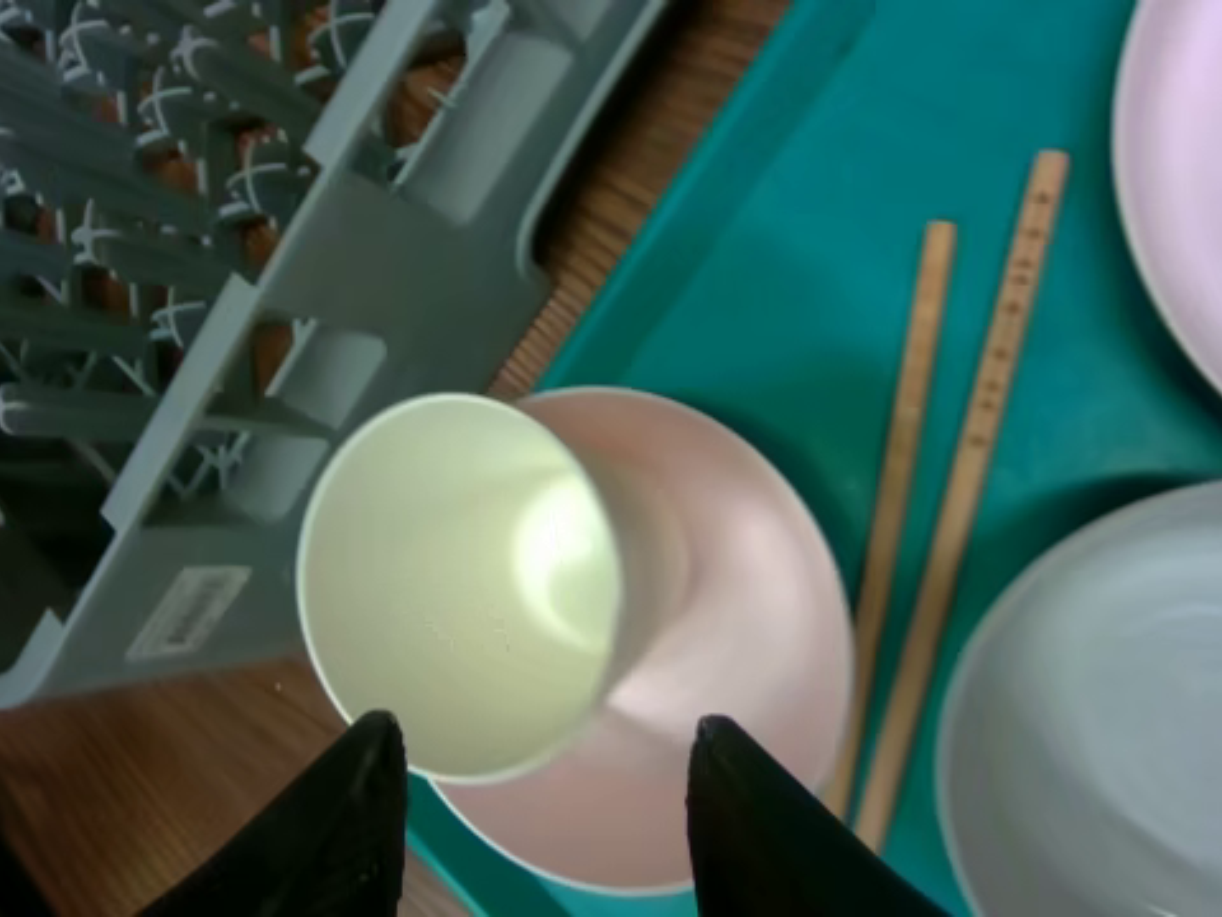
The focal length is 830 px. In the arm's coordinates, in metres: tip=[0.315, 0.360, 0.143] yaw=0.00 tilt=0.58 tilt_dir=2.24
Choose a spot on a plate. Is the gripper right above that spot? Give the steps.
Plate: pixel (1151, 752)
Going straight down, the gripper lands at: (740, 592)
Offset right in the image ≈ 0.094 m
Offset up in the image ≈ -0.031 m
Image right, in the arm's axes = (cos(yaw), sin(yaw)) = (cos(0.00), sin(0.00)) = (1.000, 0.000)
Image up, in the arm's axes = (-sin(yaw), cos(yaw)) = (0.000, 1.000)
Move = offset right * image right + offset up * image up = 0.094 * (1.000, 0.000) + (-0.031) * (0.000, 1.000) = (0.094, -0.031) m
Goal = tip + move = (0.315, 0.360) + (0.094, -0.031) = (0.409, 0.329) m
Length of the move = sqrt(0.094^2 + (-0.031)^2) = 0.099 m
Lined up (within 0.02 m)? 0.099 >= 0.02, so no
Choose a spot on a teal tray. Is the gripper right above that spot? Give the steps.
Teal tray: pixel (874, 138)
Going straight down, the gripper lands at: (740, 592)
Offset right in the image ≈ 0.035 m
Offset up in the image ≈ 0.120 m
Image right, in the arm's axes = (cos(yaw), sin(yaw)) = (cos(0.00), sin(0.00)) = (1.000, 0.000)
Image up, in the arm's axes = (-sin(yaw), cos(yaw)) = (0.000, 1.000)
Move = offset right * image right + offset up * image up = 0.035 * (1.000, 0.000) + 0.120 * (0.000, 1.000) = (0.035, 0.120) m
Goal = tip + move = (0.315, 0.360) + (0.035, 0.120) = (0.350, 0.480) m
Length of the move = sqrt(0.035^2 + 0.120^2) = 0.125 m
Lined up (within 0.02 m)? 0.125 >= 0.02, so no
